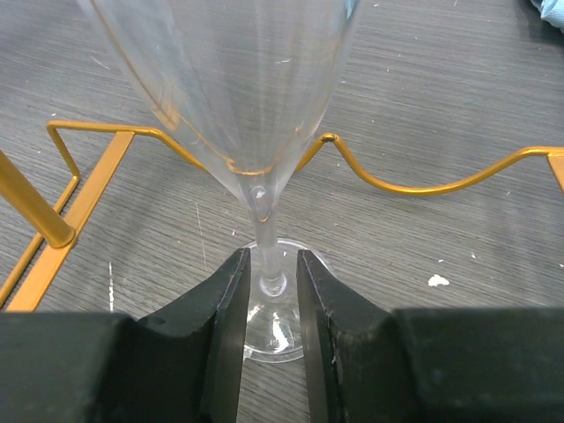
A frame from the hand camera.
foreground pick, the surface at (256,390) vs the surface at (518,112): The surface at (256,390).
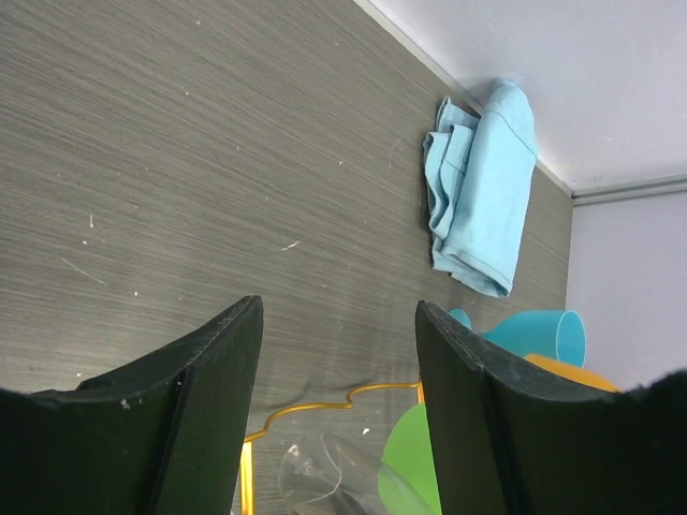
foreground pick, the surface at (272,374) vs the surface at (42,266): The surface at (42,266).
